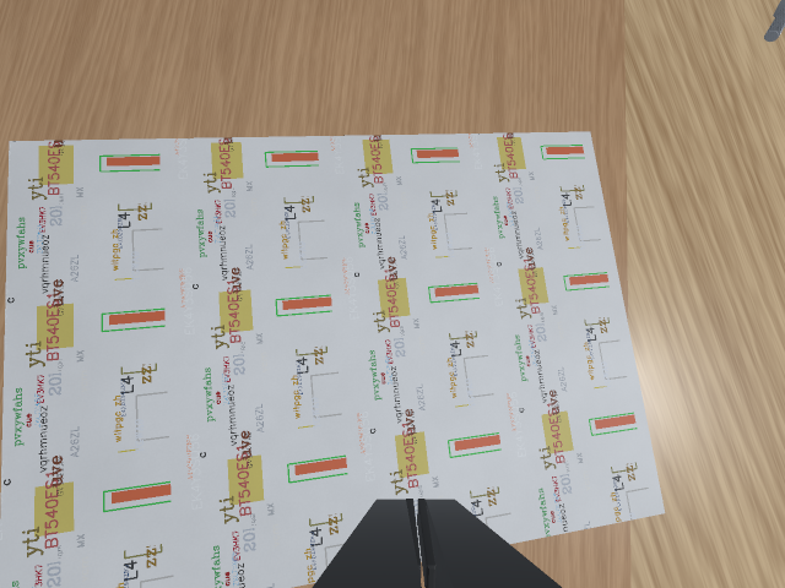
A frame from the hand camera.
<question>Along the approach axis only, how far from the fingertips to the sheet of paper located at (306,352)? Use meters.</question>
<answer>0.102 meters</answer>
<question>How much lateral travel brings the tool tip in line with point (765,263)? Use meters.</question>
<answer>Right: 0.220 meters</answer>
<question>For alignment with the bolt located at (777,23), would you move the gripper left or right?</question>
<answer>Right</answer>
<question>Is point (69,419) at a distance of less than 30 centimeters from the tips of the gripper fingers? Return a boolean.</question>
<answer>True</answer>
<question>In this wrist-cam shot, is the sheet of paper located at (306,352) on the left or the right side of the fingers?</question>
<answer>Left</answer>
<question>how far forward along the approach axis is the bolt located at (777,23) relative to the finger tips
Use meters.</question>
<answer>0.207 meters</answer>
